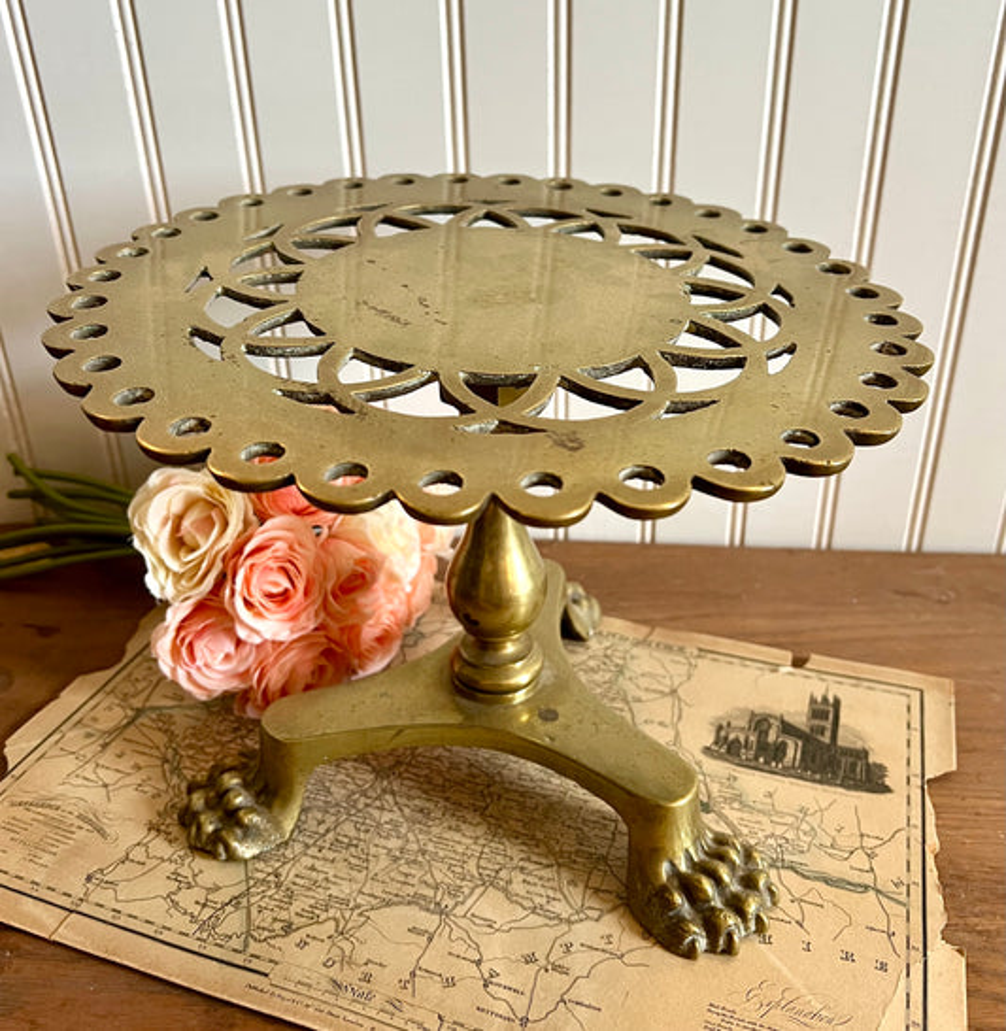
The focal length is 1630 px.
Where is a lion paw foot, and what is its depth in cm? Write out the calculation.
Pixel: (710, 899)
Opposite edges: (652, 933), (763, 865)
Size in the image = √((763 - 652)² + (933 - 865)²) = 130 px
Actual size ≈ 3.7 cm
Distance from the camera = focal length · actual size / size in the image = 1630 · 3.7 / 130 = 46.4 cm
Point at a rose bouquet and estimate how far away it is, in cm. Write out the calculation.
Pixel: (276, 586)
Opposite edges: (148, 571), (427, 605)
Size in the image = √((427 - 148)² + (605 - 571)²) = 281 px
Actual size ≈ 9.0 cm
Distance from the camera = focal length · actual size / size in the image = 1630 · 9.0 / 281 = 52.2 cm
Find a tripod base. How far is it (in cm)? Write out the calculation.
Pixel: (527, 727)
Opposite edges: (267, 722), (754, 852)
Size in the image = √((754 - 267)² + (852 - 722)²) = 504 px
Actual size ≈ 15.2 cm
Distance from the camera = focal length · actual size / size in the image = 1630 · 15.2 / 504 = 49.2 cm
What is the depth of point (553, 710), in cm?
50.1
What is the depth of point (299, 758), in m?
0.492
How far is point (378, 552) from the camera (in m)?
0.534
